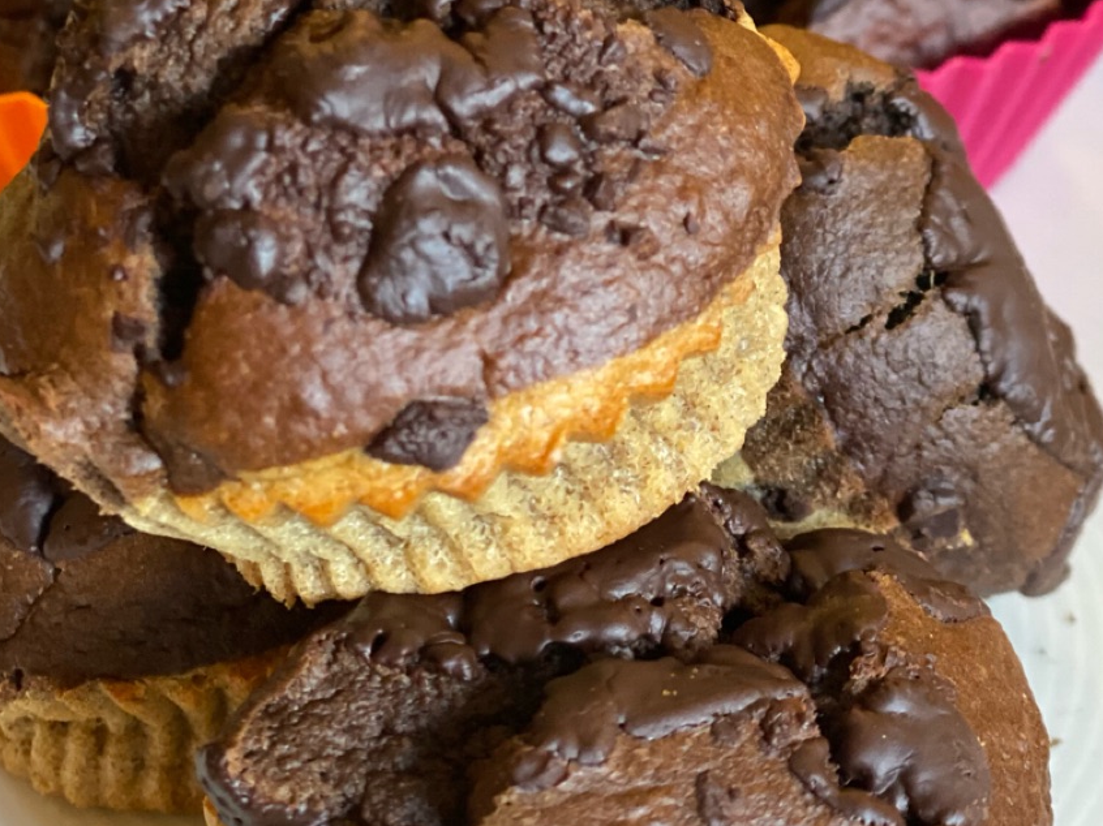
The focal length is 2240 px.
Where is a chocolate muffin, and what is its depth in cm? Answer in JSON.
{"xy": [394, 214], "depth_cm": 18.8}
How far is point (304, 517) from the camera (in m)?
0.200
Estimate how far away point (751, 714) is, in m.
0.201
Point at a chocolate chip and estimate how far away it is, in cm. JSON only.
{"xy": [436, 242], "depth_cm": 18.8}
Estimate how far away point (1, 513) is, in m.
0.229
